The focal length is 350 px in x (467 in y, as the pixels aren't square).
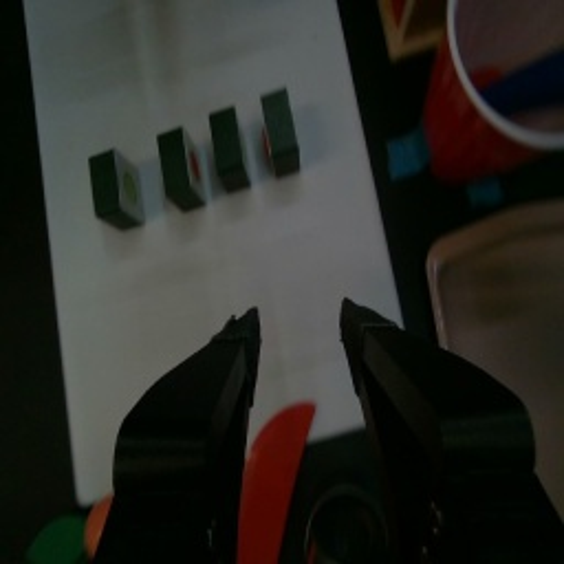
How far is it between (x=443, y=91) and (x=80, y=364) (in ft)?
0.985

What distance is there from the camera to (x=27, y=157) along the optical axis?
0.298 meters

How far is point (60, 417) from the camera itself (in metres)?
0.275

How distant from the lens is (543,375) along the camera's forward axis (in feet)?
0.812

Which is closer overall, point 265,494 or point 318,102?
point 265,494

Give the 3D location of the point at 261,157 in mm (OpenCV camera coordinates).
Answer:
(-19, -76, 280)

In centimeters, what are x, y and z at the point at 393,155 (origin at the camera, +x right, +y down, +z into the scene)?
(8.6, -7.5, 27.1)

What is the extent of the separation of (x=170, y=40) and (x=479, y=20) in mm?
238

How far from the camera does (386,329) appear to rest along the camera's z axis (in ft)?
0.366

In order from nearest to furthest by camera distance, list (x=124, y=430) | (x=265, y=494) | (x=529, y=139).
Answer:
1. (x=124, y=430)
2. (x=529, y=139)
3. (x=265, y=494)

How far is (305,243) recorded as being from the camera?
270mm

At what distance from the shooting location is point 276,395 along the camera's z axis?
261 mm

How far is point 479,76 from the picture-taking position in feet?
0.801

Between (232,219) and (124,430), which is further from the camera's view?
(232,219)

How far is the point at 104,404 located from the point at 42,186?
0.497 ft

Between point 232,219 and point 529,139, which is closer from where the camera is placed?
point 529,139

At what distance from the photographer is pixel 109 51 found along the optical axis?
30.1cm

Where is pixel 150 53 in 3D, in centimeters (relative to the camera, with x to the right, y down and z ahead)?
(-11.6, -14.9, 29.7)

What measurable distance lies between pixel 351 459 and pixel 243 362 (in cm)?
17.3

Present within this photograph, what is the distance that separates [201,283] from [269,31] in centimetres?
16.8

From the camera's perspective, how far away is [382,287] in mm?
262

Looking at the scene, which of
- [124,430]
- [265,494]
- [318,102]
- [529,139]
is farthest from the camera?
[318,102]

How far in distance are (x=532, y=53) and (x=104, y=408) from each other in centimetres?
36.3
